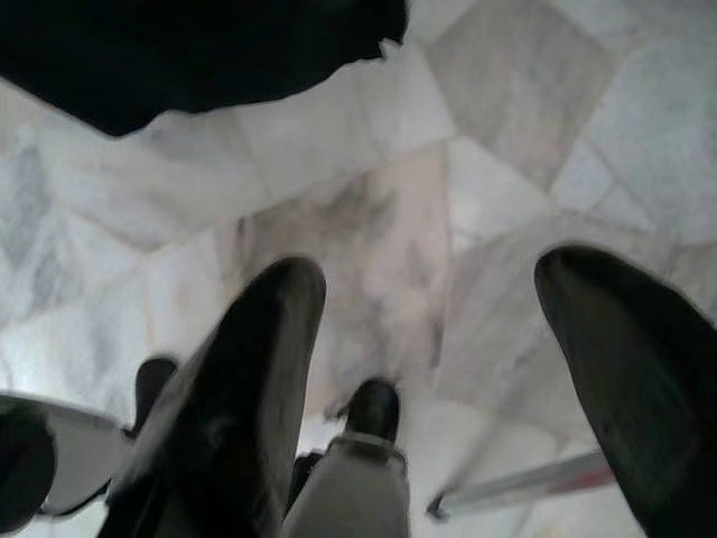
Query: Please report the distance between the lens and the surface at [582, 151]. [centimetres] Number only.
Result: 68.7
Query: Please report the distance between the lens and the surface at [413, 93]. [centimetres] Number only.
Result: 70.1
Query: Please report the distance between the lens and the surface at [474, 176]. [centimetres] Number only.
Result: 68.3
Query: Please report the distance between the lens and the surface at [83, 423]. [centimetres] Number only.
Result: 38.6
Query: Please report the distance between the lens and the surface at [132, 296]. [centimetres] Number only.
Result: 67.4
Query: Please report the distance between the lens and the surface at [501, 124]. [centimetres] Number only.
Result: 69.3
